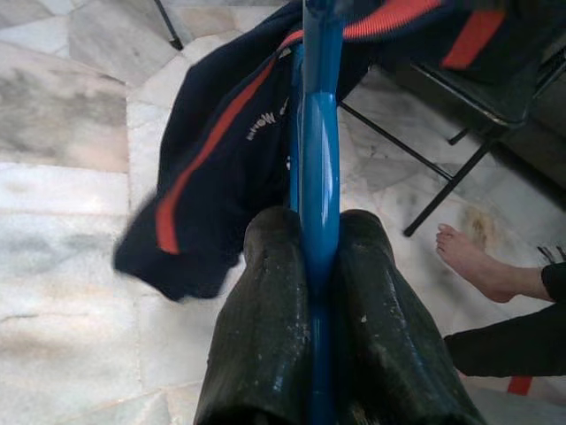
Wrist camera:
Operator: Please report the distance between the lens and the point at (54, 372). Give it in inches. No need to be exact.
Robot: 24 inches, roughly.
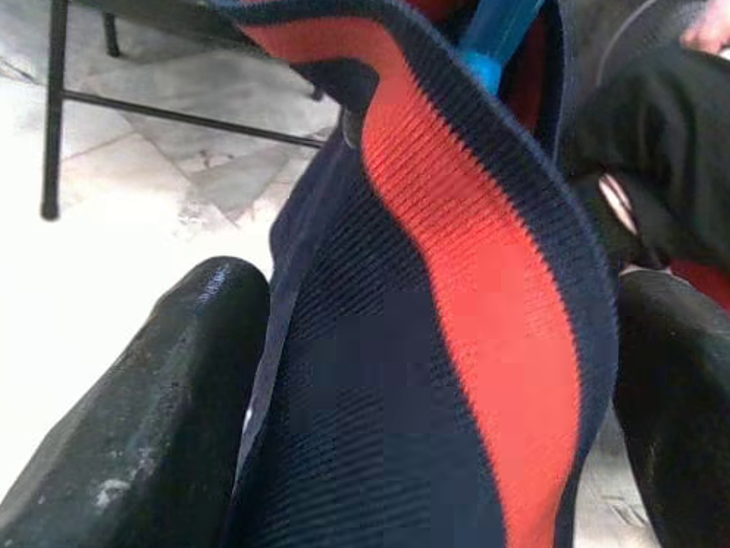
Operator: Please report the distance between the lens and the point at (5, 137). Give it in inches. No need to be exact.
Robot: 35 inches, roughly.
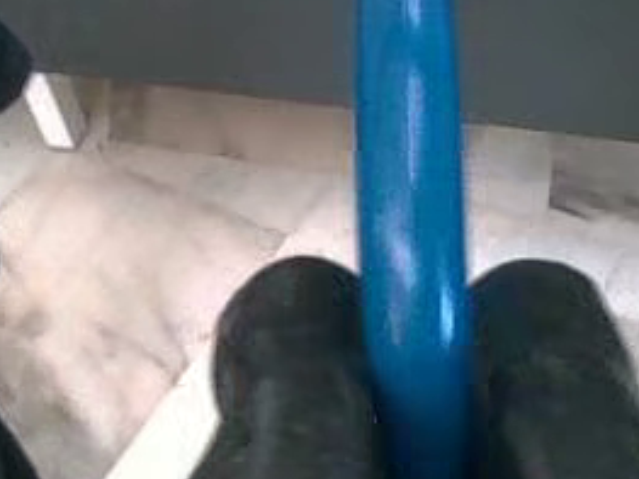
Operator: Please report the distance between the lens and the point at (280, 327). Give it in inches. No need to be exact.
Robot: 3 inches, roughly.
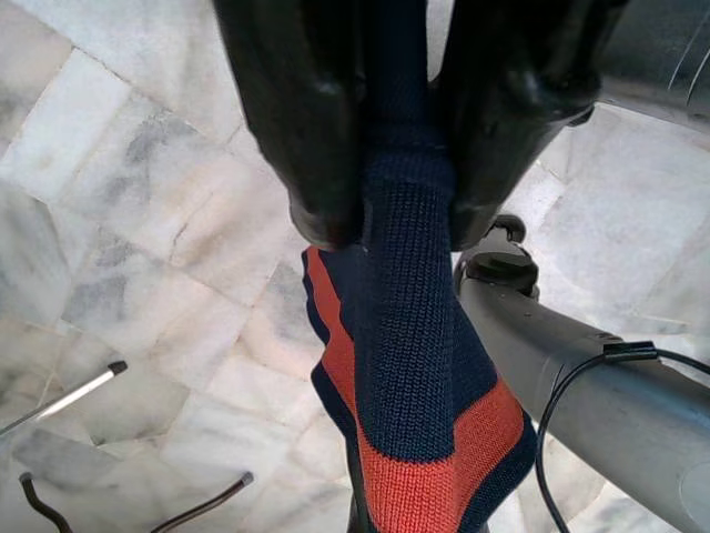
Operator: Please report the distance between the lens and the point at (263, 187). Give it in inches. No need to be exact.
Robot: 31 inches, roughly.
